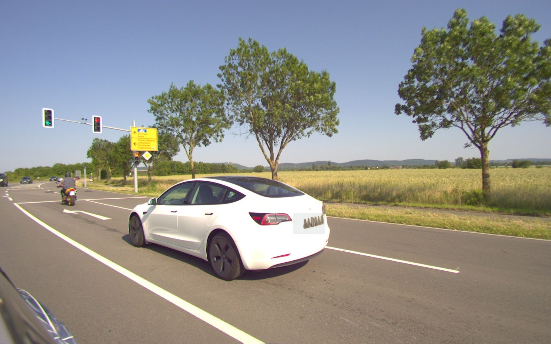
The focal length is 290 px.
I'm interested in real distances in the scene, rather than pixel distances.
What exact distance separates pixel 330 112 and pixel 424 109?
10.5m

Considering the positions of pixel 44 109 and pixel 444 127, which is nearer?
pixel 444 127

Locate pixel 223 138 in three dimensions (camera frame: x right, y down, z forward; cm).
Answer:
(-541, -357, 3248)

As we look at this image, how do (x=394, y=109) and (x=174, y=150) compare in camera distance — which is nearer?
(x=394, y=109)

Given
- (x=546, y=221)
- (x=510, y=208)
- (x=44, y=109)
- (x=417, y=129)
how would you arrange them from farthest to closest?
(x=44, y=109)
(x=417, y=129)
(x=510, y=208)
(x=546, y=221)

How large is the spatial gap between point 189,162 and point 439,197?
88.7 ft

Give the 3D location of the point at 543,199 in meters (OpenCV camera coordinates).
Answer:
(12.67, 1.30, 13.35)

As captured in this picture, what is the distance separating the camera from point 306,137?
2170 centimetres

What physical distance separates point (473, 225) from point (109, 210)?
1359 cm

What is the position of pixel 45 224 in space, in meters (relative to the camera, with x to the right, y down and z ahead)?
(-7.09, 1.62, 8.99)

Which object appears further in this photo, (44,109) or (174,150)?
(174,150)

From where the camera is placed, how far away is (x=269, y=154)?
81.3 ft

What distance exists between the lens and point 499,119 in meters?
15.1

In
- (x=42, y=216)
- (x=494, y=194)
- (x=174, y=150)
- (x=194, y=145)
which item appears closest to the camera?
(x=42, y=216)

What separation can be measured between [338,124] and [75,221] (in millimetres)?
20505

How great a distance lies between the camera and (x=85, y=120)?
22461 millimetres

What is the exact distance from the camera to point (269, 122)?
2438 cm

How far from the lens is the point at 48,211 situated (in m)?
12.2

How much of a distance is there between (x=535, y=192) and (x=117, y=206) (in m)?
22.5

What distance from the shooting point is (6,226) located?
8532 millimetres

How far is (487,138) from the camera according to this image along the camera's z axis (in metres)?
15.0

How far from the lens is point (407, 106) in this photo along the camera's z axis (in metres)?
16.4

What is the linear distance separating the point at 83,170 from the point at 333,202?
47182mm
